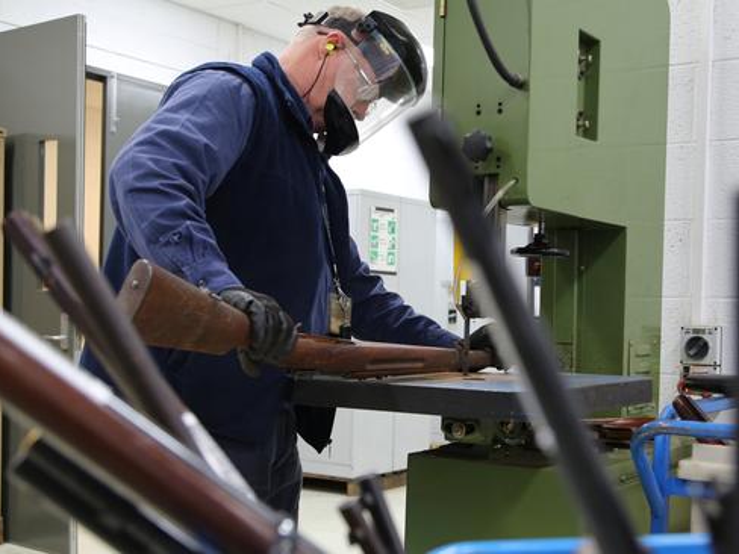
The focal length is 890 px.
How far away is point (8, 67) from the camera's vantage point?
12.0 feet

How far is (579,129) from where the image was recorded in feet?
5.83

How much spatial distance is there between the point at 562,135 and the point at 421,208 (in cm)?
342

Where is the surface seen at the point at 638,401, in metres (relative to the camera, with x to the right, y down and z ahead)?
(0.45, 0.21, 1.47)

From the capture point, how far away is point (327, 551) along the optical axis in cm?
32

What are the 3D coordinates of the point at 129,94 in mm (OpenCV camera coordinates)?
(-1159, -882, 4311)

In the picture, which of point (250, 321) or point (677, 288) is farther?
point (677, 288)

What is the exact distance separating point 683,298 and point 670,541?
6.92ft

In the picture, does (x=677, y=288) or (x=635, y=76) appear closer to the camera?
(x=635, y=76)

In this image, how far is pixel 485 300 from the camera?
27 cm

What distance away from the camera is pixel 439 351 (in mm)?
1626

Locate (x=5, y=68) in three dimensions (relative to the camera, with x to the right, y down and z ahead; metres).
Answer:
(-1.50, -0.86, 3.67)

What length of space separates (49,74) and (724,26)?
8.18 ft

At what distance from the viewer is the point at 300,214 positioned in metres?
1.65

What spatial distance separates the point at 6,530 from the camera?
362 cm

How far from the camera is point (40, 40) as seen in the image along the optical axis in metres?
3.52

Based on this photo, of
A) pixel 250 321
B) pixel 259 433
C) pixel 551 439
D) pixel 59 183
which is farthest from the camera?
pixel 59 183

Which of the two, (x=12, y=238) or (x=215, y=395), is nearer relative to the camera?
(x=12, y=238)

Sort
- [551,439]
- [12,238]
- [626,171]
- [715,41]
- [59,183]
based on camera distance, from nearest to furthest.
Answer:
[551,439] < [12,238] < [626,171] < [715,41] < [59,183]

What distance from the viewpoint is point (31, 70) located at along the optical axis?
3.56 m

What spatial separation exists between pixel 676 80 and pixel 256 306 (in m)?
1.72

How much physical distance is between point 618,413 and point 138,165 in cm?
116

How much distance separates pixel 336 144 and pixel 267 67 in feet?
0.72
